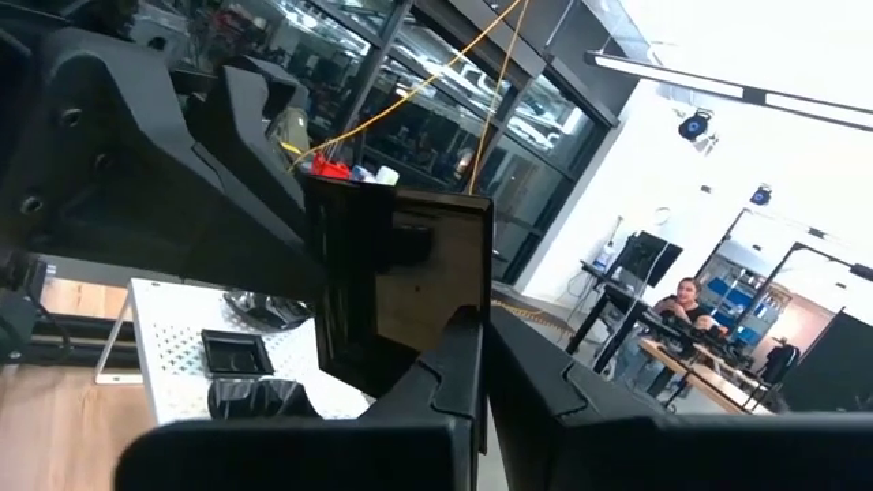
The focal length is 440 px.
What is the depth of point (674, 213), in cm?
489.0
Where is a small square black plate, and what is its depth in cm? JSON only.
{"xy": [238, 359], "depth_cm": 43.5}
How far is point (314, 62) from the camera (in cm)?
349.7
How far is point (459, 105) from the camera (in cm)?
406.3
